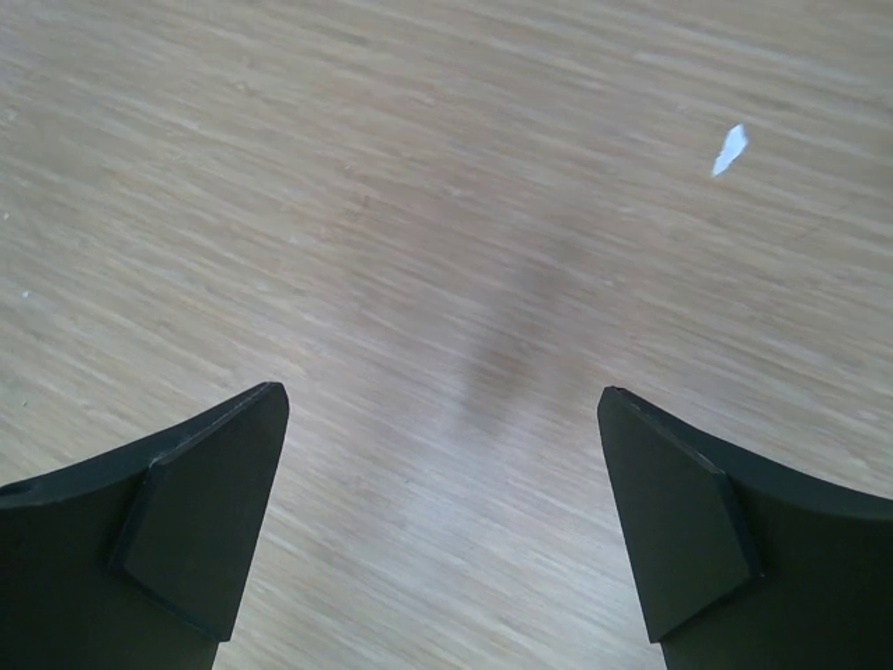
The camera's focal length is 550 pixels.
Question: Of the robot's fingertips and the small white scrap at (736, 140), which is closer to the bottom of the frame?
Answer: the robot's fingertips

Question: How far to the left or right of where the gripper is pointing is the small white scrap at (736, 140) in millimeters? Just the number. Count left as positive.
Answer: -155

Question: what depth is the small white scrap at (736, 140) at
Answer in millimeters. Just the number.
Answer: 289

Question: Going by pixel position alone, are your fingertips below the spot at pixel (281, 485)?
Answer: no

